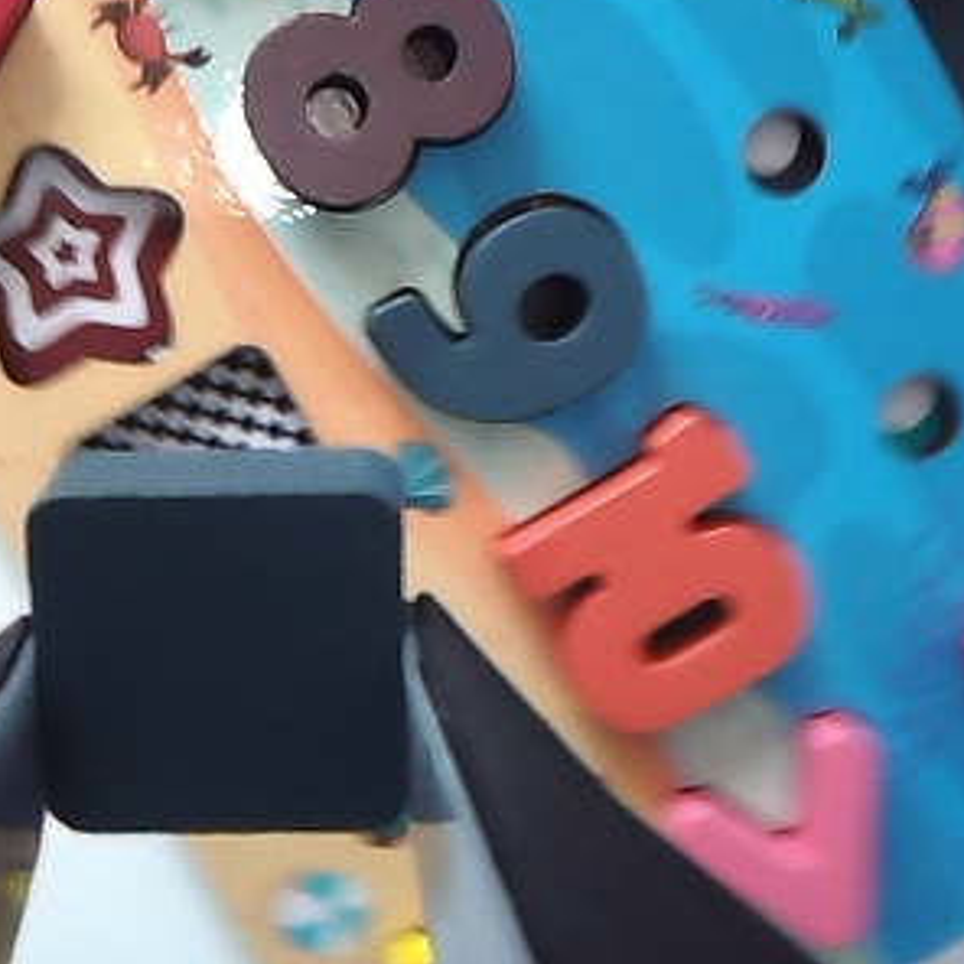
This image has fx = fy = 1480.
The estimated width of the cube is 3 centimetres.
The depth at the cube is 11 centimetres.
